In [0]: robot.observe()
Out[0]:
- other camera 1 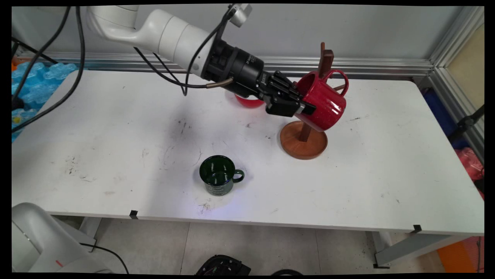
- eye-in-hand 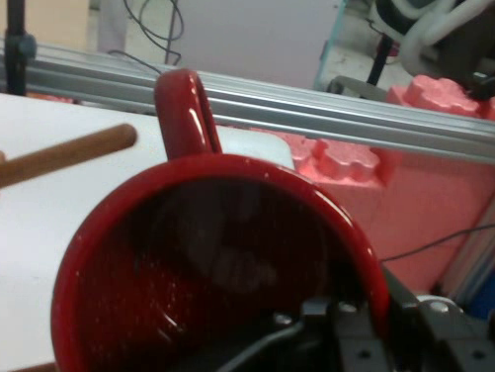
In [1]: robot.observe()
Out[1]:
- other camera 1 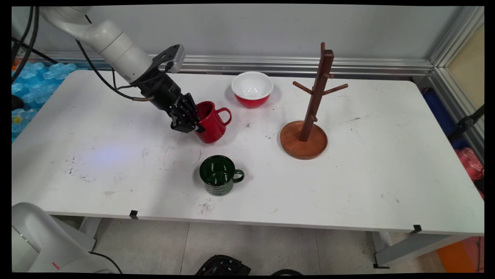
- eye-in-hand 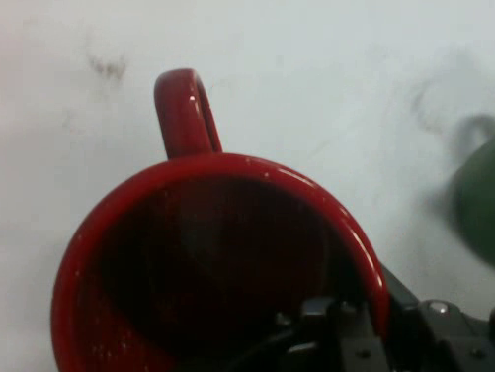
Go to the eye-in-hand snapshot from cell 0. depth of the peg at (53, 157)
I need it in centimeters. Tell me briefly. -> The peg at (53, 157) sits about 20.5 cm away.
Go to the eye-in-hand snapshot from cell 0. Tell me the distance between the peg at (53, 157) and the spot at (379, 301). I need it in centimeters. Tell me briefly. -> I'd say 12.0 cm.
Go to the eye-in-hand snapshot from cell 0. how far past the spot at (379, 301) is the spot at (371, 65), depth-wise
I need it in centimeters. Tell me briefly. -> Depth difference is 249.7 cm.
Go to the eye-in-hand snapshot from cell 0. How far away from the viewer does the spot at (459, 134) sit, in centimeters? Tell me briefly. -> I'd estimate 108.0 cm.
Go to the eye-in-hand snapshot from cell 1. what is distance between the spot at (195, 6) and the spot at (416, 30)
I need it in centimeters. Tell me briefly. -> Close to 12.5 cm.
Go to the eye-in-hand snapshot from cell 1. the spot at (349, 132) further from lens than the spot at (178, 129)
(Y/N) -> Y
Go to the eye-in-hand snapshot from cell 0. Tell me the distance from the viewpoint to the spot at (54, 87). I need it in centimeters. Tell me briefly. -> Approximately 93.5 cm.
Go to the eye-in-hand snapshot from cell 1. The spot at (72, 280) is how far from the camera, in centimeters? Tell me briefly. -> It's 15.3 cm away.
